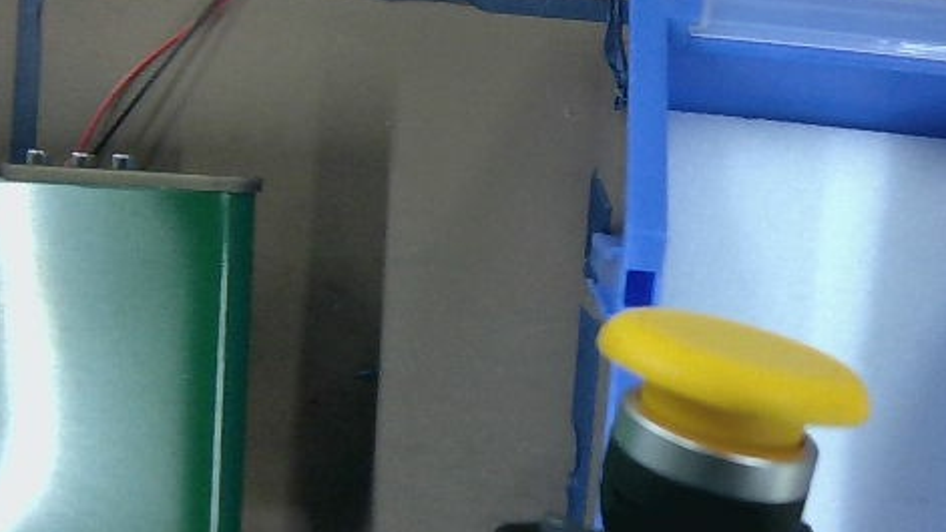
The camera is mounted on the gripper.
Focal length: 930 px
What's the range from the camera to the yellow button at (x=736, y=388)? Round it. ~5 in
